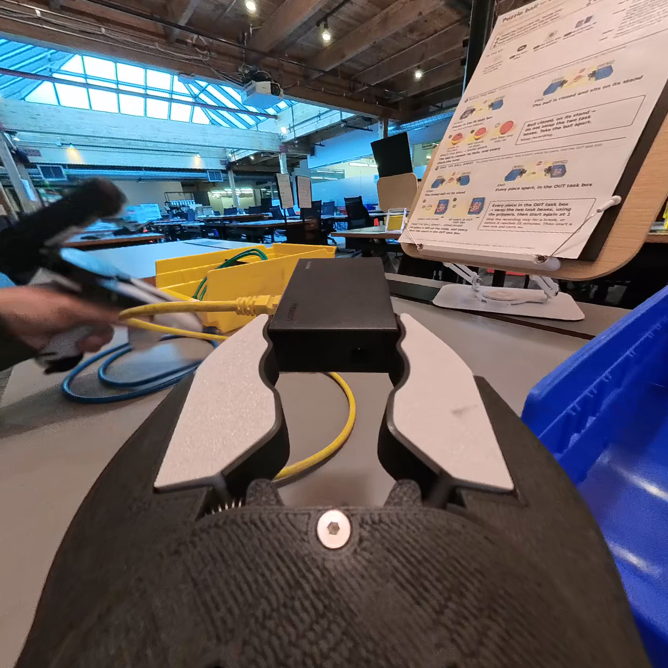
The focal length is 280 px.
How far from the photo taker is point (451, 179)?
1.609ft

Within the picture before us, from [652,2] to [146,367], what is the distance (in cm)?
77.0

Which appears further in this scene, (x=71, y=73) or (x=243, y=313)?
(x=71, y=73)

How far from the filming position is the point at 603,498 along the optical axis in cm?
17.4

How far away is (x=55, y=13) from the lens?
322.7 cm

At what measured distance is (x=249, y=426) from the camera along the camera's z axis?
0.073 metres

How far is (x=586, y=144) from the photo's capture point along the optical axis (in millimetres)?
353

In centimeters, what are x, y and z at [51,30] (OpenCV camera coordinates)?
(-340.7, -365.9, 337.8)

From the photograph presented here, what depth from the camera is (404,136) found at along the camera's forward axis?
1.718 meters

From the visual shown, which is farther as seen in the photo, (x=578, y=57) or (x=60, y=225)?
(x=578, y=57)

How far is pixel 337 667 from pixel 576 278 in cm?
43.5

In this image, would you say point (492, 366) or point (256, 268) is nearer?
point (492, 366)

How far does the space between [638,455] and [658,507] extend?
0.150 feet

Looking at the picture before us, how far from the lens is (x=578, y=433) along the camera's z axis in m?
0.157

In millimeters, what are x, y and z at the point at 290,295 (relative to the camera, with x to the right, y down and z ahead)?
(-21, -19, 138)

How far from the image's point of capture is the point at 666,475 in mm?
186

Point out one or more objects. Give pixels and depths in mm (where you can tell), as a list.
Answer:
- blue coil [119, 379]: 333 mm
- yellow ethernet cord [202, 306]
- blue bin [607, 415]: 184 mm
- wooden stand [635, 246]: 306 mm
- black switch [336, 300]: 133 mm

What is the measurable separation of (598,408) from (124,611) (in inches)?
8.93
